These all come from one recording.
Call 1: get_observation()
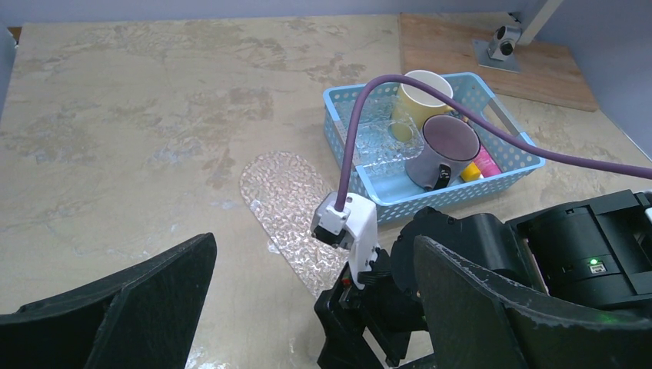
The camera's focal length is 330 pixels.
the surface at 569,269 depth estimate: 8 inches.
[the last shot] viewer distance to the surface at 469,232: 8 inches.
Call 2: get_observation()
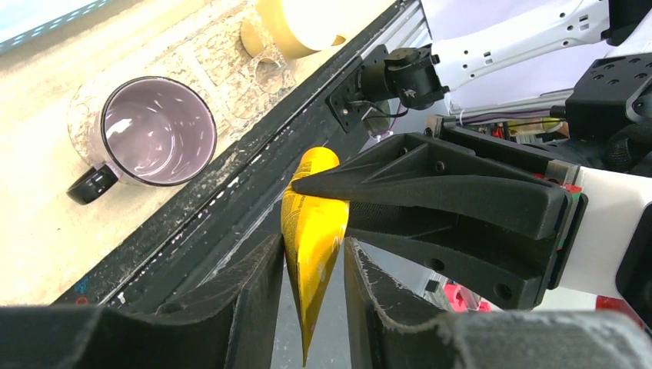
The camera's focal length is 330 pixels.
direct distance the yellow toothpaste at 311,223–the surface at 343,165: 2 inches.
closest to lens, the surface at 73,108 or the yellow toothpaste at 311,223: The yellow toothpaste at 311,223.
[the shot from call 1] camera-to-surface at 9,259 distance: 15 inches.
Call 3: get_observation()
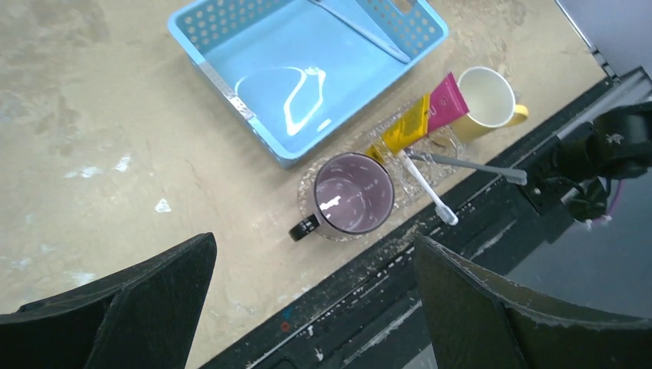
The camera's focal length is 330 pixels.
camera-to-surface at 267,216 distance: 16 inches.
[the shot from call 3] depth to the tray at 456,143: 16 inches.
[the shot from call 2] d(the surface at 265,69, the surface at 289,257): 11 inches.
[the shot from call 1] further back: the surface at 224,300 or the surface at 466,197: The surface at 466,197.
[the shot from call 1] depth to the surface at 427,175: 20 inches.
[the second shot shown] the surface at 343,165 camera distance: 7 inches.
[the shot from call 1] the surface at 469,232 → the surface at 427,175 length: 12 inches.
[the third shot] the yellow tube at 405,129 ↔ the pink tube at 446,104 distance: 2 inches.
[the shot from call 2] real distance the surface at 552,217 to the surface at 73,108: 15 inches.
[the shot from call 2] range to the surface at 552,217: 5 inches.
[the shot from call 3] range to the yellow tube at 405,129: 14 inches.
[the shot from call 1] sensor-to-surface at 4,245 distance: 15 inches.
